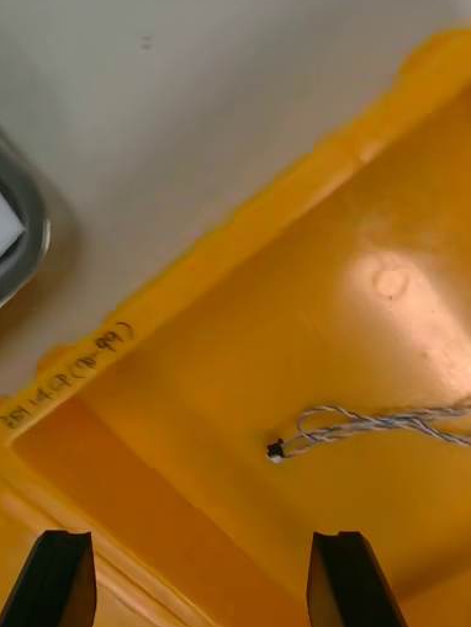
> the depth at the tray at pixel (5, 243) (inches)? Format: JSON
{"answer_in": 9.2}
> How far apart, point to point, are point (96, 515) and the tray at pixel (5, 243) (inches)? Format: JSON
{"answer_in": 5.7}
> Report the point-to-point distance between point (155, 415) and point (428, 380). (in inches) Format: JSON
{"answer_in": 6.5}
> Tell me the distance from the camera to point (126, 612). (in inches) Format: JSON
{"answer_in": 14.0}
> Seen from the camera, which is farther off, point (96, 515) or point (347, 471)? Format: JSON
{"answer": "point (347, 471)"}
> Report the depth value at point (428, 380). (in inches) Format: JSON
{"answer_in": 11.7}
> What is the depth value of point (122, 148) (inches)? Format: JSON
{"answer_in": 9.3}
> Depth to point (86, 31), please. (in inches) Format: JSON
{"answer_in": 8.5}
